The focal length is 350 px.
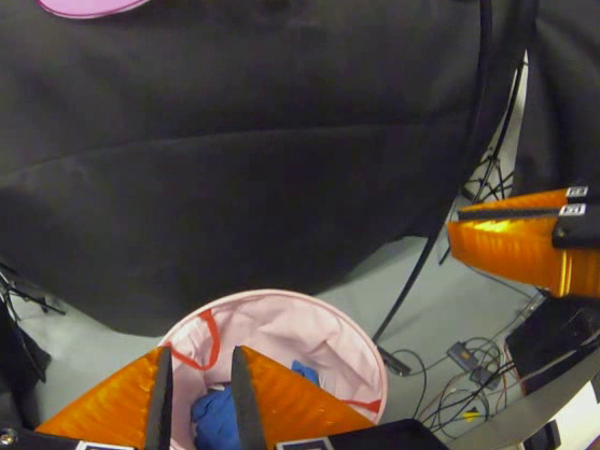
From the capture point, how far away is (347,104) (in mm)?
646

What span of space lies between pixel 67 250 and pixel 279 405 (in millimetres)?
749

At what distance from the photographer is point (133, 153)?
0.56 metres

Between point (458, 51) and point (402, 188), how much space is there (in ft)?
1.29

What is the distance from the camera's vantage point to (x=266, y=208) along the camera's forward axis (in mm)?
749

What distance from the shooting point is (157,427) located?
0.09 m

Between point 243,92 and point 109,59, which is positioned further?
point 243,92

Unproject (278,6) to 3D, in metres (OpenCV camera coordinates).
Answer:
(-0.006, -0.416, 0.480)

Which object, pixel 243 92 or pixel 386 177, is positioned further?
pixel 386 177

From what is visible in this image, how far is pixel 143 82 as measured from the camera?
1.631ft

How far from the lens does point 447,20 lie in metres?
0.58

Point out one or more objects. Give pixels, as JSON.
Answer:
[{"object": "pink hamper", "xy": [311, 331]}, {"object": "dark box", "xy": [558, 336]}]

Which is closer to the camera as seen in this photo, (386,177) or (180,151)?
(180,151)

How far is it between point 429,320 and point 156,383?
944 millimetres

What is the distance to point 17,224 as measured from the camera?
561 millimetres

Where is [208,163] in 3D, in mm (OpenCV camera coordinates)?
(-171, -134, 627)

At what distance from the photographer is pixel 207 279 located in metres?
0.84

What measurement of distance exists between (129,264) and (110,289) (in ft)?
0.41
